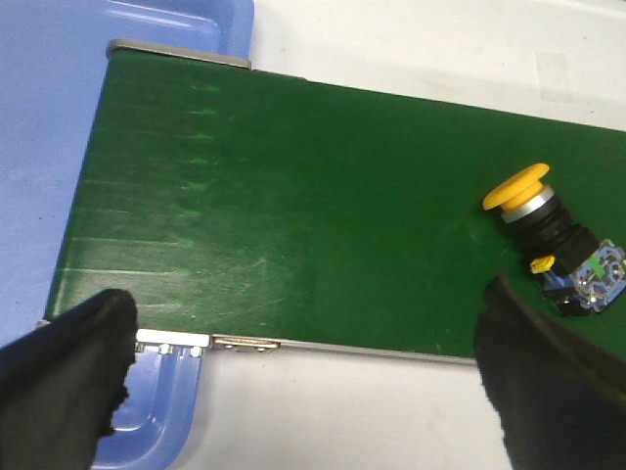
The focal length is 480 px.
Of the blue tray near (x=49, y=147) and the spot at pixel (x=438, y=323), the more remote from the camera is the blue tray near (x=49, y=147).
Measured from the camera, the farther of the spot at pixel (x=175, y=280) and the spot at pixel (x=60, y=430) is the spot at pixel (x=175, y=280).
The spot at pixel (x=183, y=68) is at a depth of 270 millimeters.
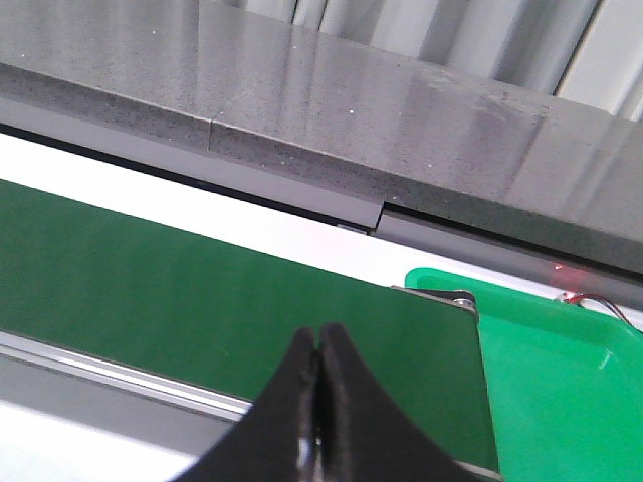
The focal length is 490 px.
Of the spot at pixel (x=596, y=44) and the green tray near (x=564, y=382), the more remote from the camera is the spot at pixel (x=596, y=44).
Measured from the camera, the farther of the spot at pixel (x=551, y=30) and the spot at pixel (x=49, y=417) is the spot at pixel (x=551, y=30).
The spot at pixel (x=224, y=191) is at a depth of 628 millimeters.
